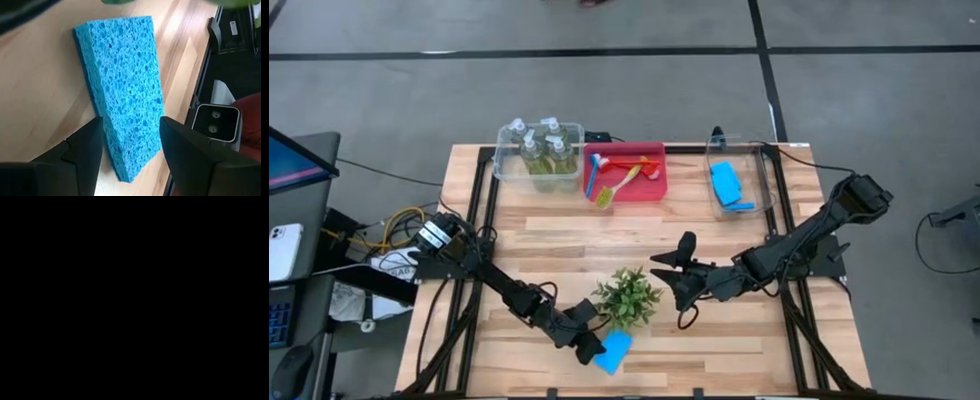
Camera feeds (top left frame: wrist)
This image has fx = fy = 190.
### Find the left/right offset of the light-blue sponge @ (123,86) relative to the tips of the gripper. Answer in inches. Number only. Positive means right.
-0.2

### My hand camera: how far up or down to the light-blue sponge @ (123,86) from my aim? Answer in inches. Number only. Count up as positive.
+0.8

